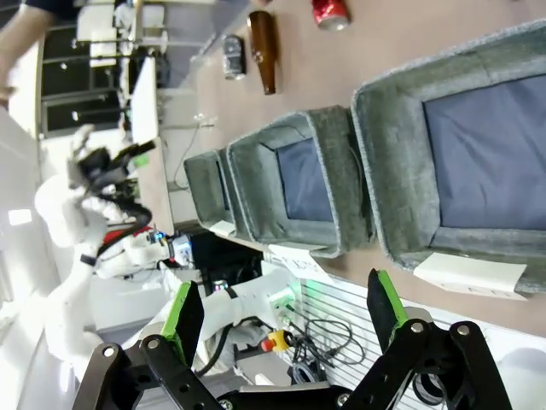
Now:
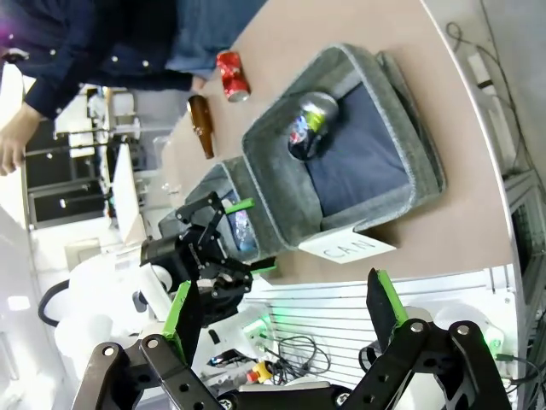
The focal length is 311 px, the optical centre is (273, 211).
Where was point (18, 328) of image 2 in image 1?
[17, 243]
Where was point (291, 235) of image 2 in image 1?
[394, 242]
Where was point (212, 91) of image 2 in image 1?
[286, 9]
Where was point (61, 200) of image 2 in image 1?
[74, 112]
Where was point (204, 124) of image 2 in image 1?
[267, 49]
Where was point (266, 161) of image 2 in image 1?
[379, 129]
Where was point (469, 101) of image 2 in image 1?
out of view
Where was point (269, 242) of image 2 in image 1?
[350, 234]
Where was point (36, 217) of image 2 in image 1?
[47, 126]
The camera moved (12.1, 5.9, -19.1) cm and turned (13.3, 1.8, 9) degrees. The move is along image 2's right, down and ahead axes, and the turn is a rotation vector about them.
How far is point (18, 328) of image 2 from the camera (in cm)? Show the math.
In image 1: (17, 243)
Lens distortion: too large to triangulate
Depth ≈ 286.7 cm
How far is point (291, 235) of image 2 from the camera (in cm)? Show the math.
In image 1: (394, 242)
Lens distortion: too large to triangulate
Depth ≈ 55.2 cm
